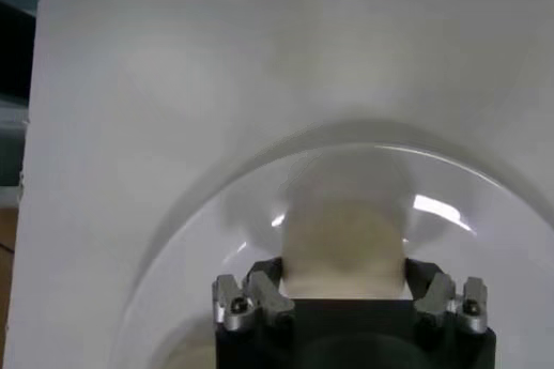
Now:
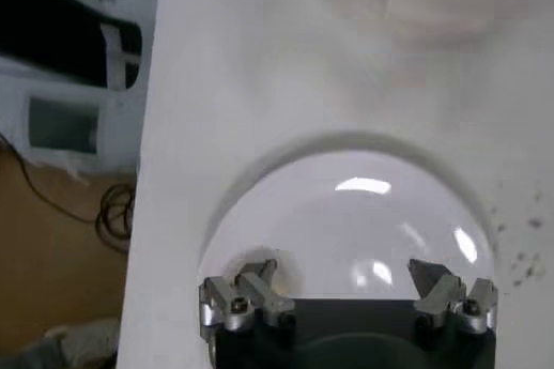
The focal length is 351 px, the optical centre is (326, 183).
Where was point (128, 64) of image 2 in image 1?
hidden
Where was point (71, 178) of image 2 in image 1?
hidden
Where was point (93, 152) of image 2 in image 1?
hidden
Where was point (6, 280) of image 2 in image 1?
out of view
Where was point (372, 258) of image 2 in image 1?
hidden
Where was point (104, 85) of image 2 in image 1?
hidden
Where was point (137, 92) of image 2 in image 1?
hidden
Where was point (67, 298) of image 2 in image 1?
hidden
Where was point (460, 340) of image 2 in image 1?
on the gripper
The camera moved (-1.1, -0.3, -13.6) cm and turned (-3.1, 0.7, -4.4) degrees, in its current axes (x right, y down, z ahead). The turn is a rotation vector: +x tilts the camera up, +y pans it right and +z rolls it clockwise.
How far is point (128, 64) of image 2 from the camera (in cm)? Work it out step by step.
In image 1: hidden, so can't triangulate
Depth: about 84.7 cm
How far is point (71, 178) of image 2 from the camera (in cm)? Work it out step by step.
In image 1: hidden, so can't triangulate
Depth: about 99.4 cm
